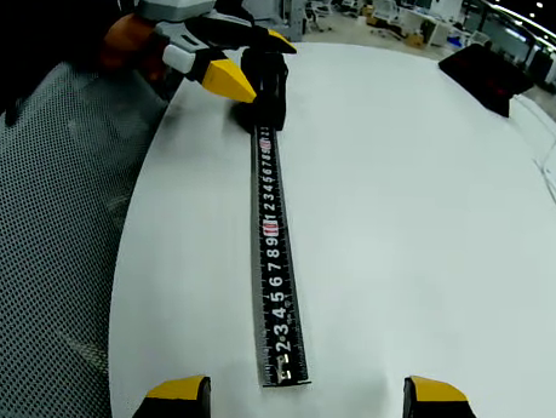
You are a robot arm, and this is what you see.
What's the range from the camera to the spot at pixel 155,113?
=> 325 millimetres, roughly.
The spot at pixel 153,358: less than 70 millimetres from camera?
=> No.
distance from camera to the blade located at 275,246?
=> It's roughly 162 millimetres from the lens.
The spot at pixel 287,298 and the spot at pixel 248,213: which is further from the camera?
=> The spot at pixel 248,213 is further.
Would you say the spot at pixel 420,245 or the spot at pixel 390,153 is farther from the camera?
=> That would be the spot at pixel 390,153.
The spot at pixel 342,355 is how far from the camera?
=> The depth is 126 millimetres.
